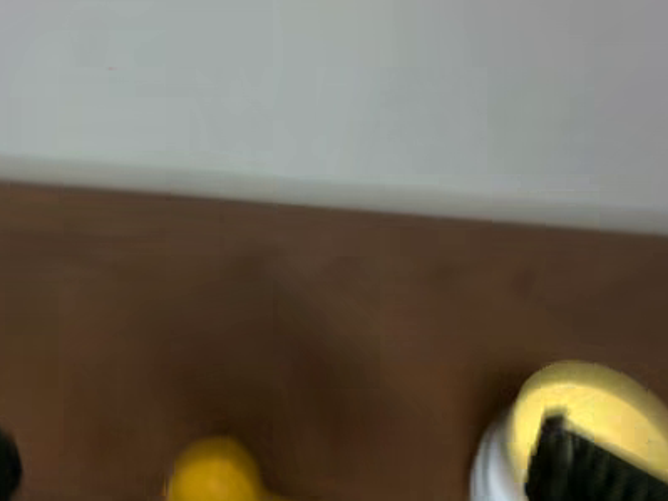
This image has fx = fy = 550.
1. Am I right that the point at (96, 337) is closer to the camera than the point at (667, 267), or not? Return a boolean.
true
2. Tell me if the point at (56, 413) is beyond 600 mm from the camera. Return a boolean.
false
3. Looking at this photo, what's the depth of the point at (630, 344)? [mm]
546 mm
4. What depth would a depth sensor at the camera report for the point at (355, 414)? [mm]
458 mm
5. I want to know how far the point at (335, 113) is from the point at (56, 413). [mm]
381 mm
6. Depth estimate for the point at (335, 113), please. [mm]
559 mm
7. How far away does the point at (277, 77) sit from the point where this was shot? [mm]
526 mm
